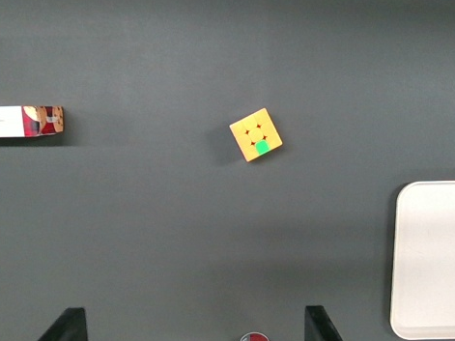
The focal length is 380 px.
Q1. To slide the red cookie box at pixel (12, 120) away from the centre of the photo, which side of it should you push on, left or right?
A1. Right

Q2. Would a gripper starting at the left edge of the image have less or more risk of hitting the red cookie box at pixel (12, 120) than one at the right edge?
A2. More

